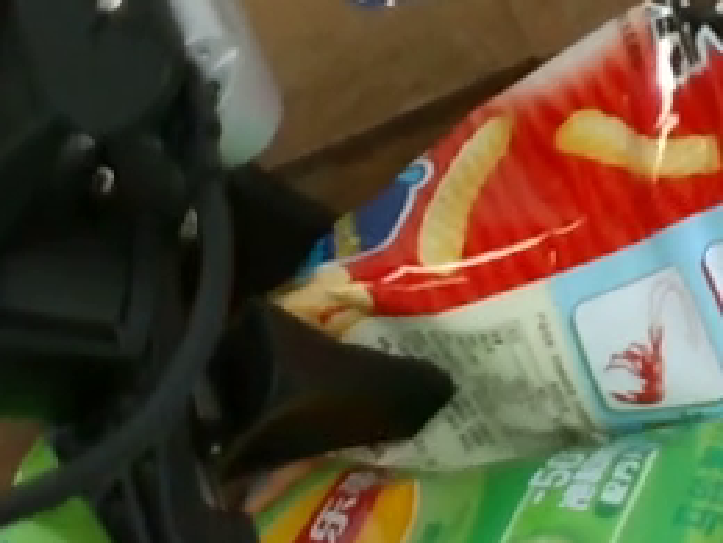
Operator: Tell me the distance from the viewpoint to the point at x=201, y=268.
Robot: That's 357 millimeters.
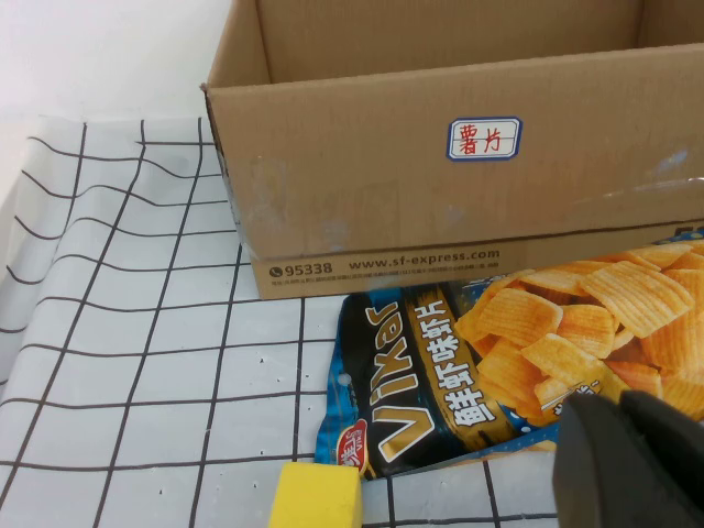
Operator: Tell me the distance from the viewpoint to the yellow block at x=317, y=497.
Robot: That's 298 millimeters.
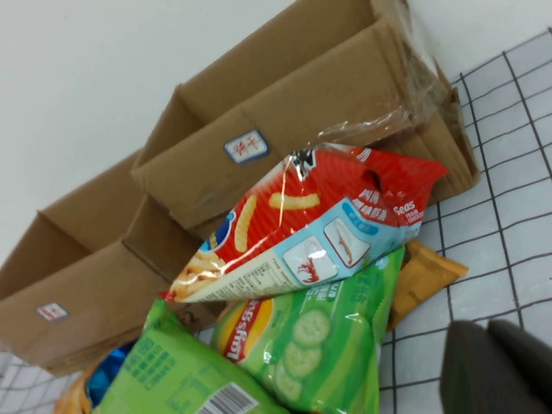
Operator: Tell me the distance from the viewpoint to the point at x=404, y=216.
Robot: That's 418 millimeters.
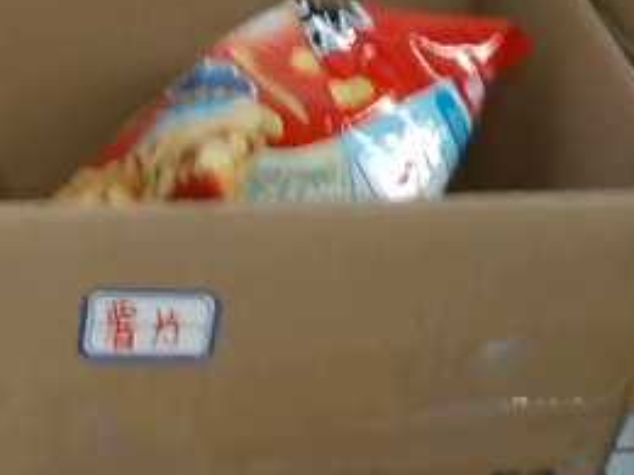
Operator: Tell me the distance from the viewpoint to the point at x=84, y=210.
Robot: That's 394 millimeters.
